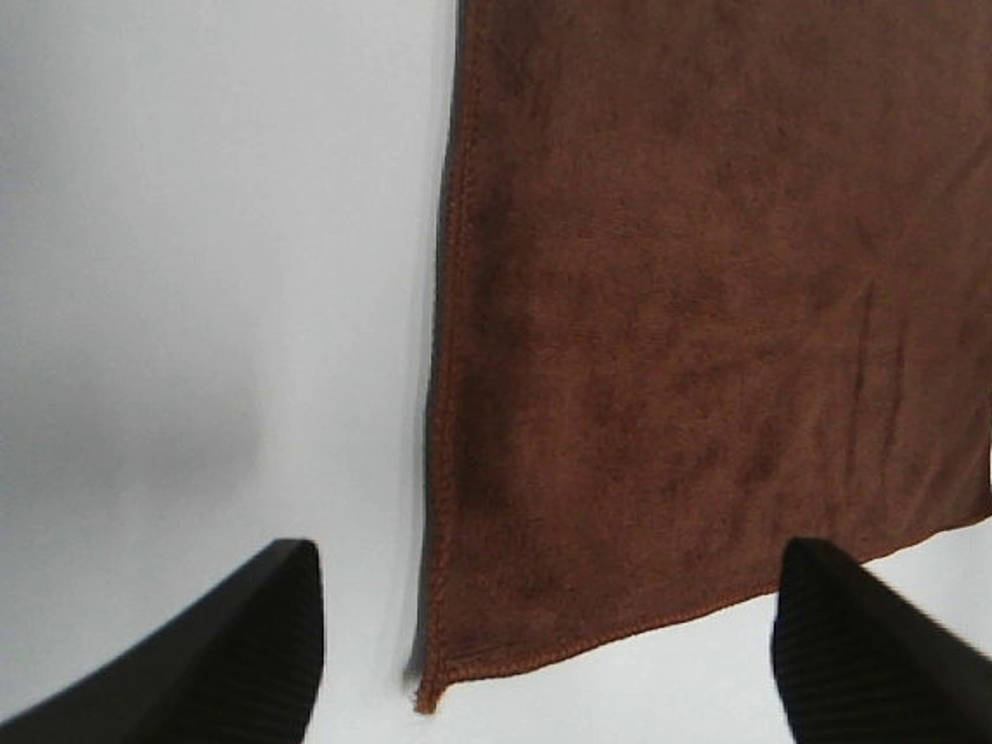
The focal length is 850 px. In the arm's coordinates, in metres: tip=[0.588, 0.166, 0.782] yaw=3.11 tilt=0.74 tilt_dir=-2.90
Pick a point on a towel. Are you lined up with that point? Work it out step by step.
Towel: pixel (727, 310)
Spot straight below the gripper: (338, 496)
Gap right in the picture: about 0.131 m
Gap up in the picture: about 0.028 m
Picture right, in the arm's axes = (cos(yaw), sin(yaw)) = (cos(3.11), sin(3.11)) = (-1.000, 0.032)
Picture up, in the arm's axes = (-sin(yaw), cos(yaw)) = (-0.032, -1.000)
Move = gap right * picture right + gap up * picture up = 0.131 * (-1.000, 0.032) + 0.028 * (-0.032, -1.000) = (-0.132, -0.024) m
New position = tip + move = (0.588, 0.166) + (-0.132, -0.024) = (0.456, 0.142) m
Length of the move = sqrt((-0.132)^2 + (-0.024)^2) = 0.134 m
Lined up (within 0.02 m)? 0.134 >= 0.02, so no
